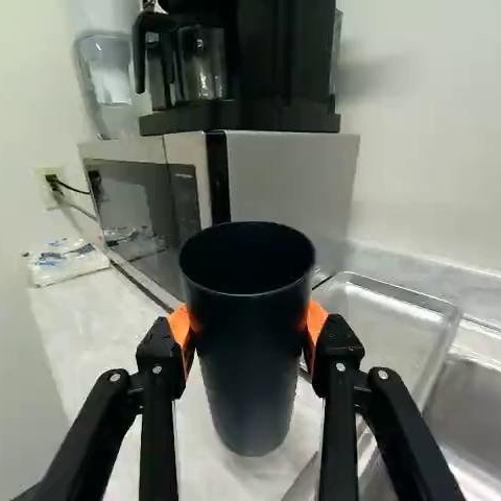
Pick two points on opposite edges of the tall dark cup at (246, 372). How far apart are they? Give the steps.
True size ≈ 16.8 cm
Opposite edges: (246, 222), (246, 455)
Size in pixels = 455 - 222 = 233 px
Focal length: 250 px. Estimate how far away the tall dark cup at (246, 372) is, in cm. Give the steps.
Distance from the camera = focal length × true size / size in pixels = 250 × 16.8 / 233 = 18.0 cm
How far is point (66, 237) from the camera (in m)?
0.728
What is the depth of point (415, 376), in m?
0.344
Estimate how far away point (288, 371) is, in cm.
14.0
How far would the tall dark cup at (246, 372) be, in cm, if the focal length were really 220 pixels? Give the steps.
Distance from the camera = focal length × true size / size in pixels = 220 × 16.8 / 233 = 15.9 cm
